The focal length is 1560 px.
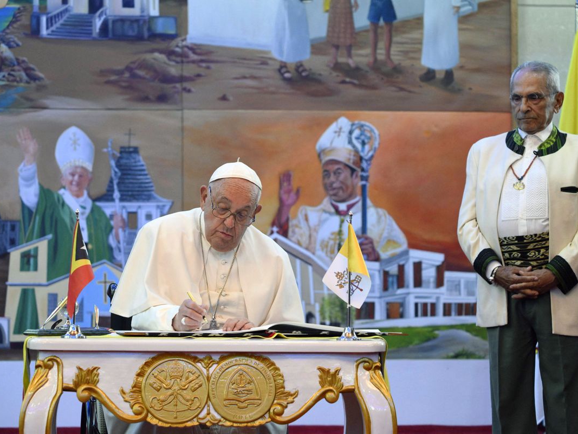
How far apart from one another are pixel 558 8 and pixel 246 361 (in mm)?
7794

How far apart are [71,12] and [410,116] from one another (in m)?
2.77

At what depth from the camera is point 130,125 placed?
1210 centimetres

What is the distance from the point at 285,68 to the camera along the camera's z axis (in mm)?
12227

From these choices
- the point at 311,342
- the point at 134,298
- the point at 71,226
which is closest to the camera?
the point at 311,342

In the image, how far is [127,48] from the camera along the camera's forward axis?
39.8 ft

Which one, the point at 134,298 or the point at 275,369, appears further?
the point at 134,298

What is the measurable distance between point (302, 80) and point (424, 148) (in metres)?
1.11

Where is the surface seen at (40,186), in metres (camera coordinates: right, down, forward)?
(-1.90, -0.23, 11.98)

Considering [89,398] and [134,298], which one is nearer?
[89,398]

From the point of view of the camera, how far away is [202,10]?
39.9 feet

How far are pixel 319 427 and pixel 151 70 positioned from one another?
3.03 metres

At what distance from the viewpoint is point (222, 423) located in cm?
512

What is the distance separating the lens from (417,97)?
12.3 meters

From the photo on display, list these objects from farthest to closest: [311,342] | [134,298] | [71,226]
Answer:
[71,226], [134,298], [311,342]

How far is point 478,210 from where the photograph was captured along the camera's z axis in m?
7.85

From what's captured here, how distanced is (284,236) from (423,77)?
166cm

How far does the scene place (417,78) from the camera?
12305 mm

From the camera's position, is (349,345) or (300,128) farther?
(300,128)

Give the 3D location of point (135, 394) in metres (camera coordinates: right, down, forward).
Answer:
(-0.50, 0.58, 5.09)

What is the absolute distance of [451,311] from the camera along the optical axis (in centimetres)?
1218

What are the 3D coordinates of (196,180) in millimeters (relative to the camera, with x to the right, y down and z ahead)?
(-719, -284, 12131)

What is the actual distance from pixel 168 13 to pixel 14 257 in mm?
2225
